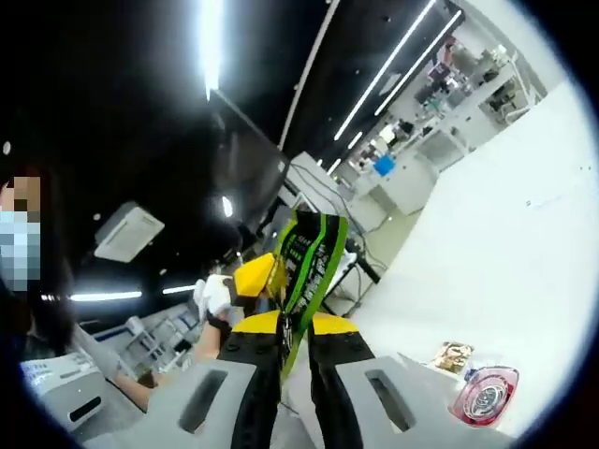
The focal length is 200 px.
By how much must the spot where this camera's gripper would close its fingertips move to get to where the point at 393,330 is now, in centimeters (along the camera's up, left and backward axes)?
(-17.4, -20.0, -22.3)

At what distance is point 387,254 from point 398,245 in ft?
0.645

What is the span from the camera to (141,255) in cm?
286.0

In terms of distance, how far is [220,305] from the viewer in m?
0.176

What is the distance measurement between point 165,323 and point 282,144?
5636 millimetres

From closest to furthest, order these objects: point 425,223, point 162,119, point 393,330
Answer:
1. point 393,330
2. point 425,223
3. point 162,119

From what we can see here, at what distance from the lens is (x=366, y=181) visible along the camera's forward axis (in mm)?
3154

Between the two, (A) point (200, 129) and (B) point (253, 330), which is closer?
(B) point (253, 330)

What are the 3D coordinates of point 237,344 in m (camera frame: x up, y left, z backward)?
(-0.053, 0.026, -0.075)

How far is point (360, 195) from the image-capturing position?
3402 mm

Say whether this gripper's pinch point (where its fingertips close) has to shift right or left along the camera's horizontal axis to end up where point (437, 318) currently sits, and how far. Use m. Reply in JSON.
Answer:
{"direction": "right", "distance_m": 0.255}

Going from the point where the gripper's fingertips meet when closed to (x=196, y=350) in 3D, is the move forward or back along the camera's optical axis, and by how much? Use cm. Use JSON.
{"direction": "forward", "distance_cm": 7.7}

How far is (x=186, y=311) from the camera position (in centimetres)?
478.6

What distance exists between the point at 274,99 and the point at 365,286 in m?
2.875

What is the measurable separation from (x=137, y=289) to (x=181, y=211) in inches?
102.15

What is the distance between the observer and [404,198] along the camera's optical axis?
101.34 inches

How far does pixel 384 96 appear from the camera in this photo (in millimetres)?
4476

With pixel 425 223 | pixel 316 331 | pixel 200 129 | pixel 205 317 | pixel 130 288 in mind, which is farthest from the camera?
pixel 130 288

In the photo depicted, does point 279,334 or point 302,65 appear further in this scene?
point 302,65

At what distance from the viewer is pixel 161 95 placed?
129.2 centimetres

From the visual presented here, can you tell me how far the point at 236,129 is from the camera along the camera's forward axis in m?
0.471

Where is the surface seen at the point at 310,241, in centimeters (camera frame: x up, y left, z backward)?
(-0.9, -0.8, -11.3)

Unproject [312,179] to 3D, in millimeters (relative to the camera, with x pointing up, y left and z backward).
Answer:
(1112, -377, -4653)

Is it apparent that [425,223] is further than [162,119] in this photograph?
No

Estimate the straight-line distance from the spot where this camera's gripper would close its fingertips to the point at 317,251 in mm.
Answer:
48

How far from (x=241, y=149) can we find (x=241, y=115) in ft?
0.347

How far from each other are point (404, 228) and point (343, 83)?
3.092 m
